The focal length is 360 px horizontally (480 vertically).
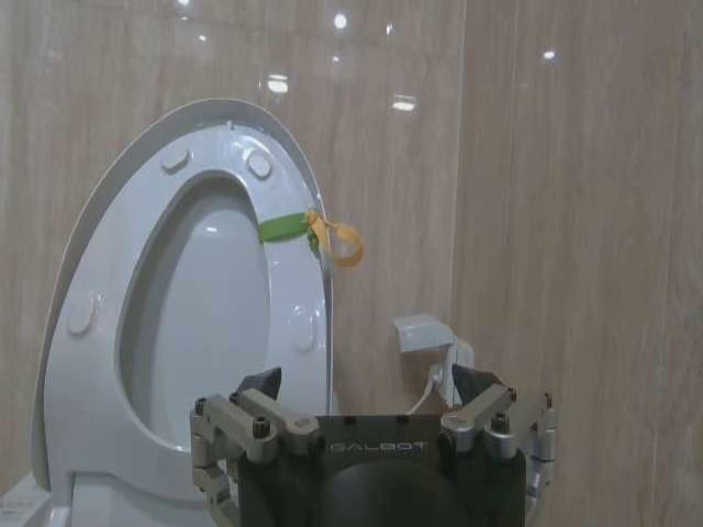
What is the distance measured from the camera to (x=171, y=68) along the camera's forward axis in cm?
80.7

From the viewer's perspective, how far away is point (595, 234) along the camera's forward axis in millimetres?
416

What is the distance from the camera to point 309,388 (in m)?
0.458

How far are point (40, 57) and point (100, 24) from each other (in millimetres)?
139

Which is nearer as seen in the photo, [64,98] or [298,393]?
[298,393]

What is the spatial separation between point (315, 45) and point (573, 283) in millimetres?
682

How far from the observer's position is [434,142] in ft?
2.850

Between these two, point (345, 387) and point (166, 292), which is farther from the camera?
point (345, 387)

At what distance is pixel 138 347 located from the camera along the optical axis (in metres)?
0.513

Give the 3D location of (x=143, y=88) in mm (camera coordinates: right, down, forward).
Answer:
(-486, -304, 799)

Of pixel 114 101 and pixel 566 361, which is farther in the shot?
pixel 114 101

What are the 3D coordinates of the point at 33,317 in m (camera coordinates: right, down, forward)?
(-0.692, 0.083, 0.747)

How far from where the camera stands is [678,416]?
0.306 m

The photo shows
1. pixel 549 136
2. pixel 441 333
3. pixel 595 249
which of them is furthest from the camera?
pixel 441 333

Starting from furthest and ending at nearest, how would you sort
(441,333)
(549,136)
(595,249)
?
(441,333)
(549,136)
(595,249)

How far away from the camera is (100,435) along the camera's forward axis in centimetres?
43.8

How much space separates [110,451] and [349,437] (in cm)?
45.7

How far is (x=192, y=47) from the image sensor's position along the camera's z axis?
813 millimetres

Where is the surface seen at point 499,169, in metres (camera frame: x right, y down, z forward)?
(0.267, -0.137, 0.662)

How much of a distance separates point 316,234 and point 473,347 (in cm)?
39.5

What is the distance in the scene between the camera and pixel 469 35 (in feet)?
2.779

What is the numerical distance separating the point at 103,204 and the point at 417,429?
0.588 meters

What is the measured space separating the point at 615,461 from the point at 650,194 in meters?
0.207
